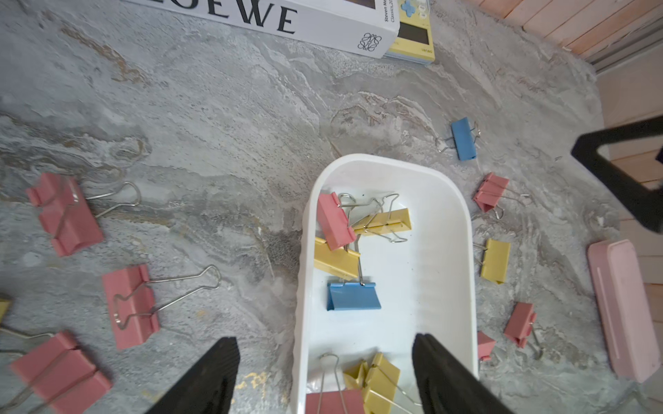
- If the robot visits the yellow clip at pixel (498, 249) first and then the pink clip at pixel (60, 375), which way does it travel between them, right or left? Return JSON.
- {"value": "left"}
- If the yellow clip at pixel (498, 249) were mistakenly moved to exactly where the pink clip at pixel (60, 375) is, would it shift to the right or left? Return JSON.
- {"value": "left"}
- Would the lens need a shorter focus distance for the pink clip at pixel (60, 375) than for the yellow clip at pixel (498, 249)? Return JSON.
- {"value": "yes"}
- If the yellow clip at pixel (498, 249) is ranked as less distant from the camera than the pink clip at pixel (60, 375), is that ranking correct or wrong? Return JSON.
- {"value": "wrong"}
